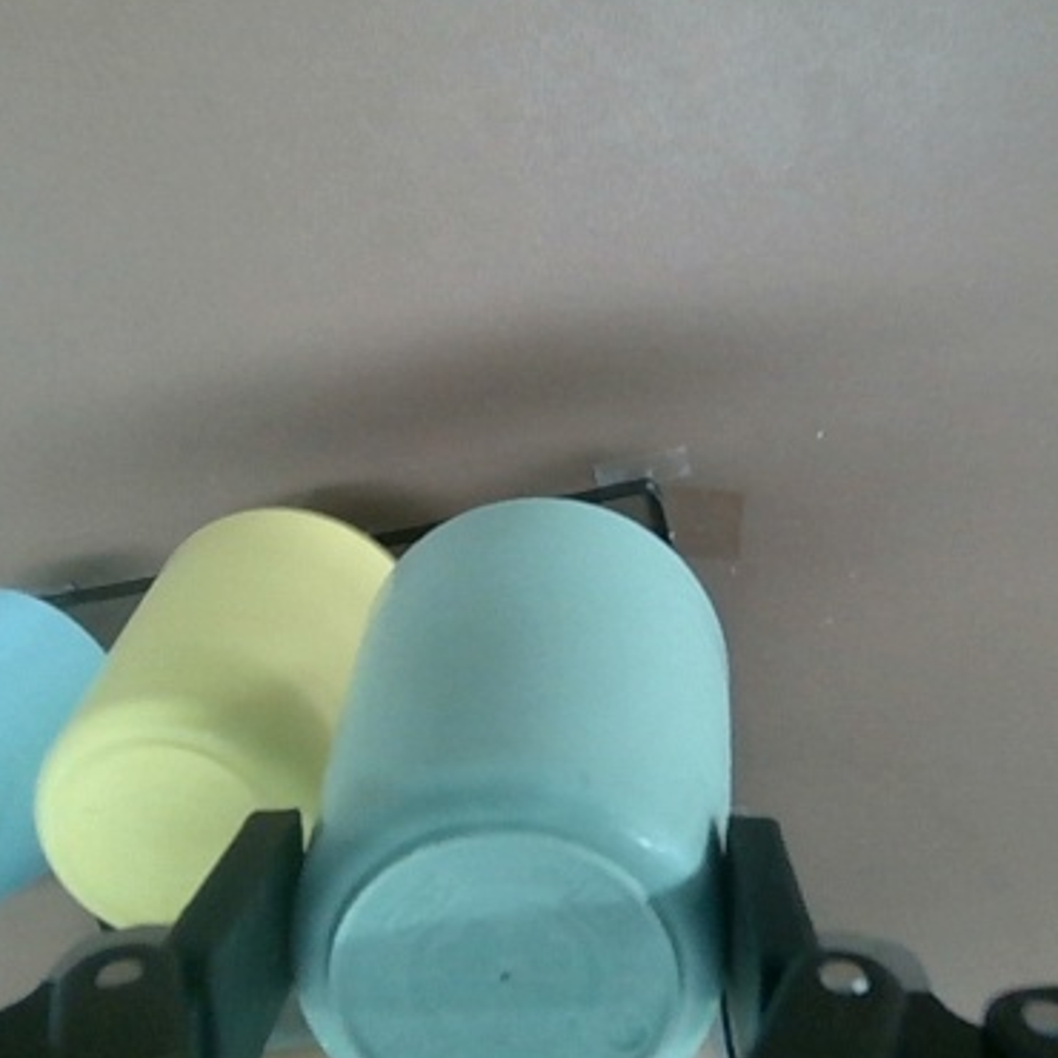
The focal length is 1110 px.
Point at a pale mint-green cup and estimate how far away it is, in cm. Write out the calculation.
Position in the image: (530, 722)
Edge pixels: (321, 808), (724, 827)
Span in the image = √((724 − 321)² + (827 − 808)²) = 403 px
Physical span ≈ 5.4 cm
Depth = focal length × physical span ÷ span in the image = 1110 × 5.4 ÷ 403 = 14.9 cm
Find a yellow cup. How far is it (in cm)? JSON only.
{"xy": [201, 704], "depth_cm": 21.9}
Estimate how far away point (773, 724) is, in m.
0.379
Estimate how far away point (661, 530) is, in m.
0.361
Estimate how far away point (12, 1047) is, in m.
0.109
